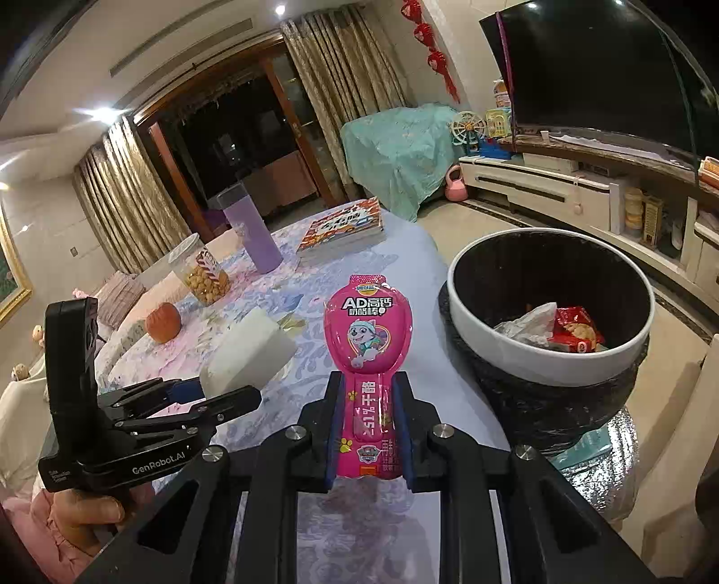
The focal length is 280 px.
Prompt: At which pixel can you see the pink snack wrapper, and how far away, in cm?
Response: column 368, row 341, 13 centimeters

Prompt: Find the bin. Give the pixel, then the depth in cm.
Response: column 552, row 368, 14 centimeters

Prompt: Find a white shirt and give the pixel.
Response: No white shirt in view, so I can't say.

